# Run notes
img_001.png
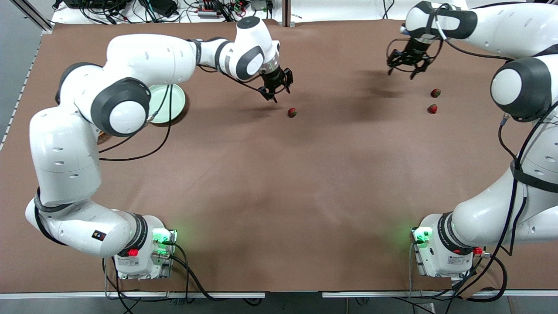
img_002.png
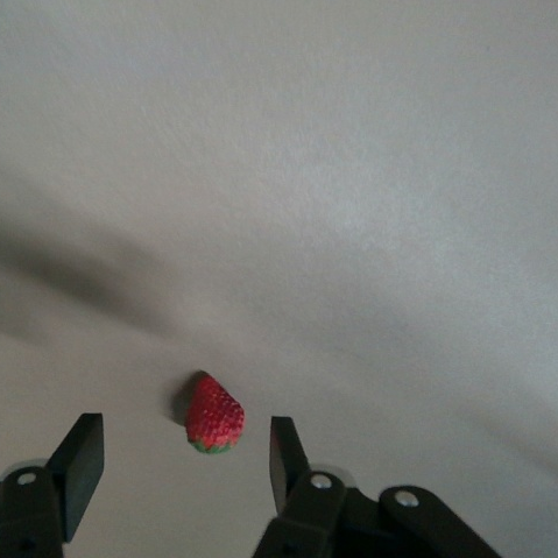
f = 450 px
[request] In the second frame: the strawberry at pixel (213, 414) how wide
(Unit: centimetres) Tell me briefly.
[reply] Close to 3.0 cm.
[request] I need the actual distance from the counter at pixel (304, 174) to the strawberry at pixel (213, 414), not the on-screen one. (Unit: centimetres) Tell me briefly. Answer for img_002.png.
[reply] Around 12.2 cm, point to point.
